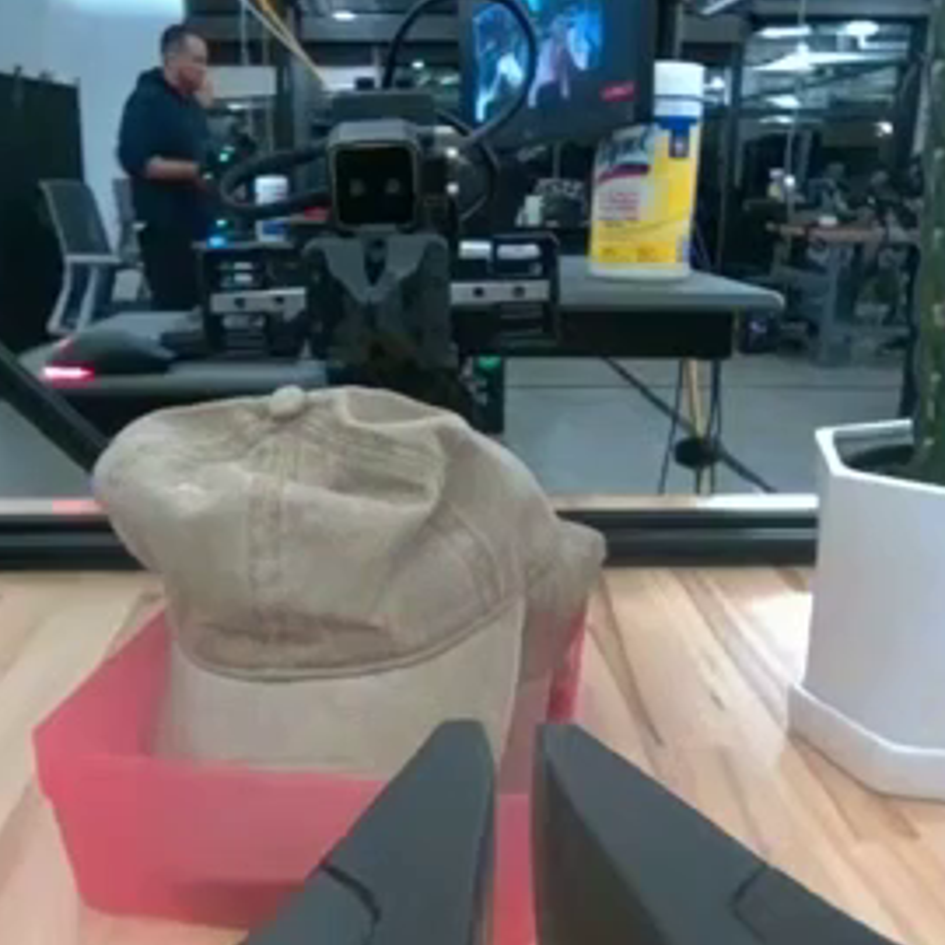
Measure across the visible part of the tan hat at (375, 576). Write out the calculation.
True size: about 18.8 cm
Endpoints: (168, 613), (595, 538)
Apparent size = sqrt((595 - 168)^2 + (613 - 538)^2) = 434 px
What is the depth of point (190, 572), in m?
0.430
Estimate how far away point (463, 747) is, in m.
0.099
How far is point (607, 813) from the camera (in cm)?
8.4
